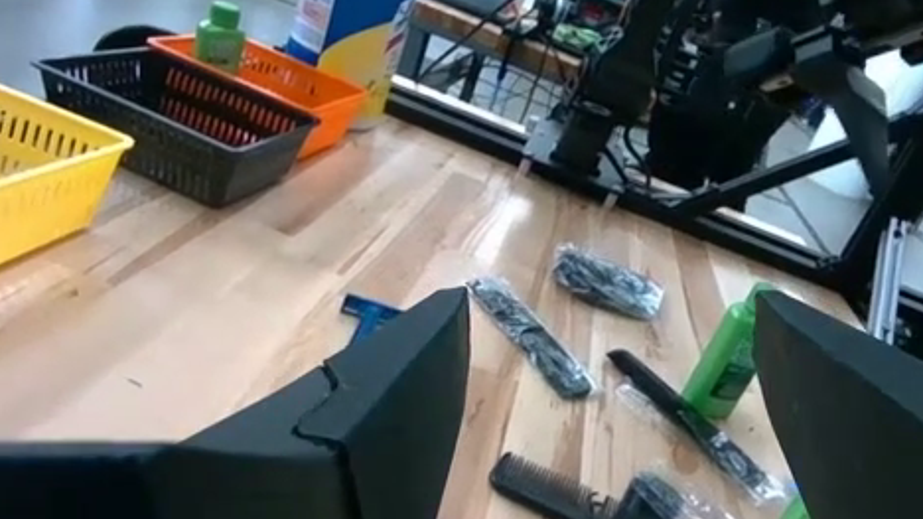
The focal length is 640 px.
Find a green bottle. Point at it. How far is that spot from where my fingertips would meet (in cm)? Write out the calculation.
Where the fingertips would meet: at (612, 329), depth ≈ 11.0 cm
Green bottle: at (219, 34), depth ≈ 52.7 cm
Forward = object depth − fingertip depth = 52.7 − 11.0 = 41.7 cm
Right of the fingertips ≈ -28.7 cm
Down from the fingertips ≈ -17.1 cm
Total distance = √(forward² + right² + down²) = √(41.7² + (-28.7)² + (-17.1)²) = 53.4 cm
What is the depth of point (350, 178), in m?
0.57
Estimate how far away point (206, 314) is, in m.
0.35
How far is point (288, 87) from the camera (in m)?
0.62
